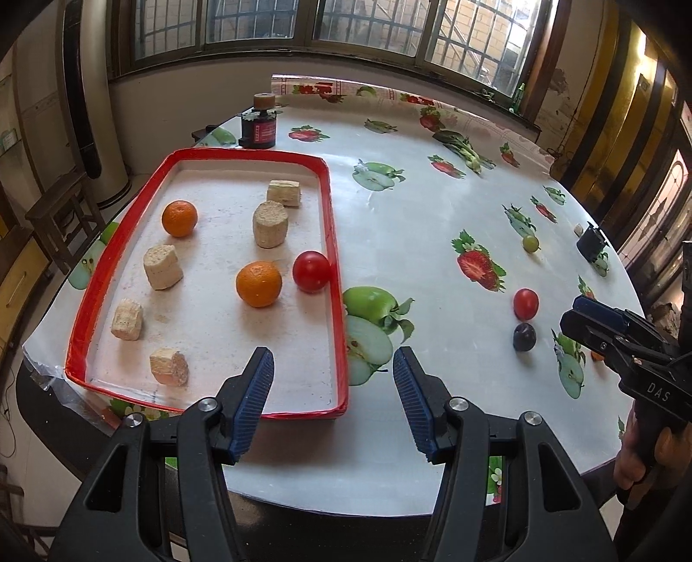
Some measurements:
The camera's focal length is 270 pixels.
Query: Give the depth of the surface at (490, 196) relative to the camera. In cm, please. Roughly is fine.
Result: roughly 41 centimetres
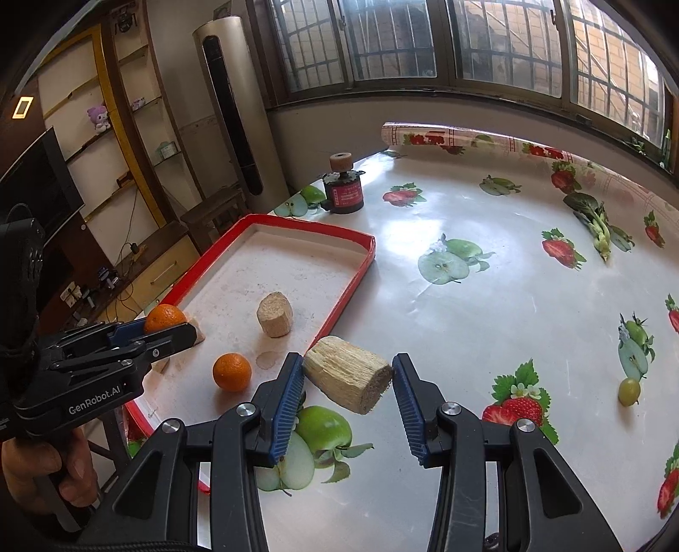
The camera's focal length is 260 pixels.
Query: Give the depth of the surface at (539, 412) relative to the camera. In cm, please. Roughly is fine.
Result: roughly 15 centimetres
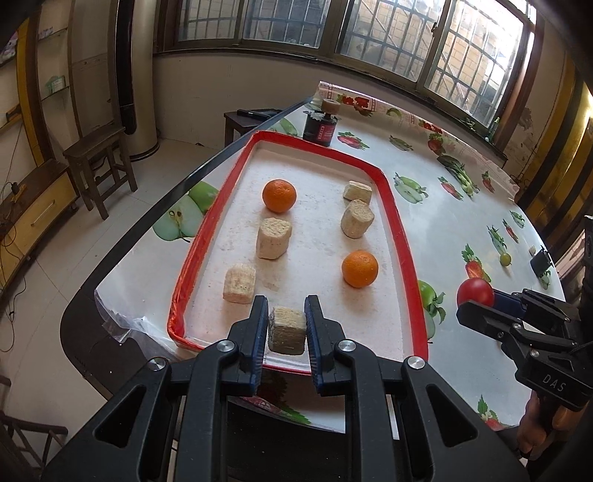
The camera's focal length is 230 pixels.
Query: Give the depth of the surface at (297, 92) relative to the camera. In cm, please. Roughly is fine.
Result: roughly 124 centimetres
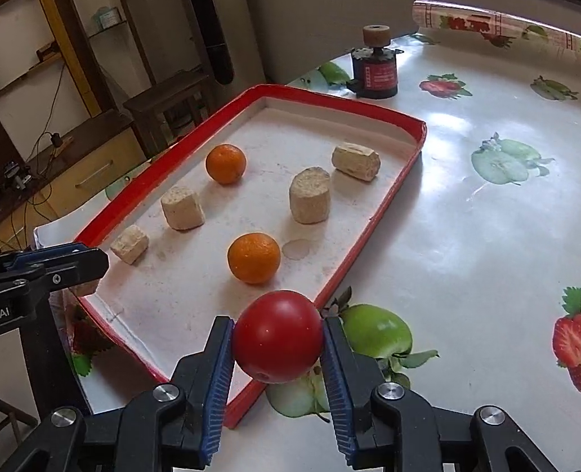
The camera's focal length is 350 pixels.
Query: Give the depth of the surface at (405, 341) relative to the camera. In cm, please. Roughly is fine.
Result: roughly 19 centimetres
